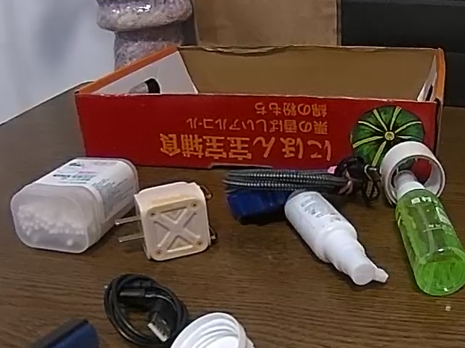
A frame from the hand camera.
To make space for a caption beside the white spray bottle at x=333, y=237, away from the green bottle at x=431, y=243, should the image be padded on the right or left edge? Left
If a bug swapped left and right in a detector, which object would it wrongly call the right one, the white spray bottle at x=333, y=237 or the green bottle at x=431, y=243? The white spray bottle
